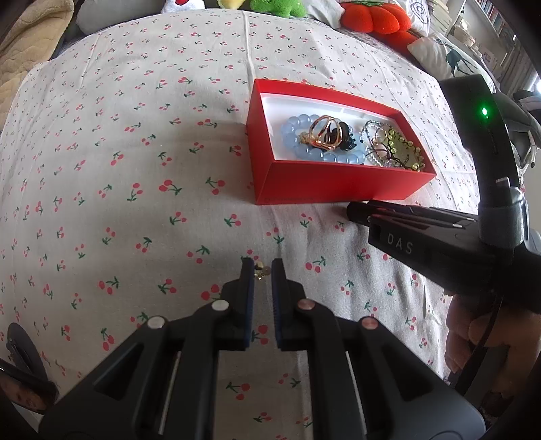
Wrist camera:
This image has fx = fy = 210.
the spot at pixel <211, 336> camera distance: 62mm
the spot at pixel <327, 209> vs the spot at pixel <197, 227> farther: The spot at pixel <327, 209>
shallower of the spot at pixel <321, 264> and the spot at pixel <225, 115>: The spot at pixel <321, 264>
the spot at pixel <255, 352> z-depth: 114mm
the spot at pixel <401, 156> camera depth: 175mm
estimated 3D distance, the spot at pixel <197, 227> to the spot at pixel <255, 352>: 95mm
